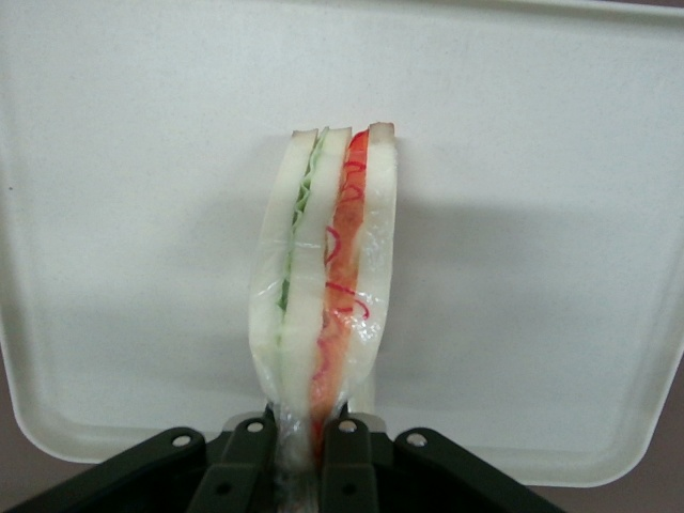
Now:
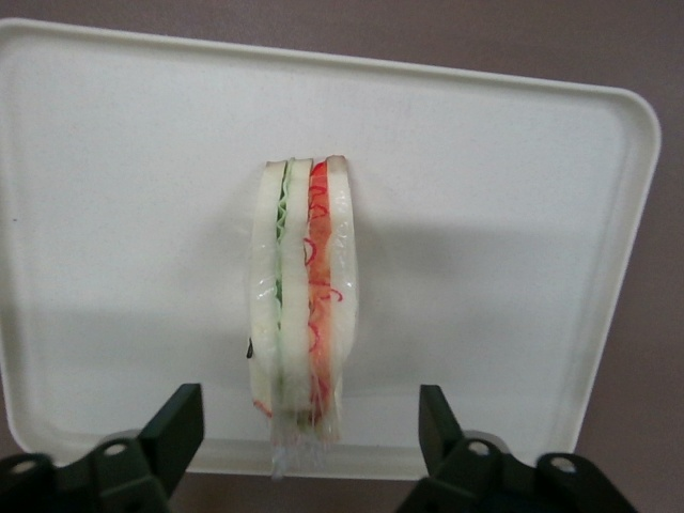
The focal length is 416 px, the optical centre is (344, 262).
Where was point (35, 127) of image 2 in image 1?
[27, 78]
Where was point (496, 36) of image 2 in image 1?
out of view
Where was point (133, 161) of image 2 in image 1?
[140, 118]
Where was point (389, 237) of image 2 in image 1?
[438, 206]
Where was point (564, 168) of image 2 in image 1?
[653, 120]
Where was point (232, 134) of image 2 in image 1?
[255, 83]
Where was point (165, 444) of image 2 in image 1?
on the gripper
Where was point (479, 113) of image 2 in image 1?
[551, 54]
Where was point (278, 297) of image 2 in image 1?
moved
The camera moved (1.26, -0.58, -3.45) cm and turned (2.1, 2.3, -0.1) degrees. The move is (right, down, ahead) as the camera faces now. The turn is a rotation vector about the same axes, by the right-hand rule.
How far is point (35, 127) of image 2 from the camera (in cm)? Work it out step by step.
Match in image 1: (27, 78)
Lens distortion: small
With the camera's turn undone = (27, 78) rotated by (-2.1, -2.3, 0.1) degrees = (5, 90)
Disparity in y = 90 − 127 = -37 px
Pixels from centre = 90 − 262 = -172 px
Depth = (focal length × move down − pixels from centre × move ahead) / disparity = (416 × (-0.58) − (-172) × (-3.45)) / (-37) = (-241.28 − 593.4) / (-37) = -834.68 / (-37) = 22.6 cm
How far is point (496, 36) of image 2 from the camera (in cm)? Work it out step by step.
Match in image 1: out of view, so can't triangulate
Depth ≈ 22.5 cm
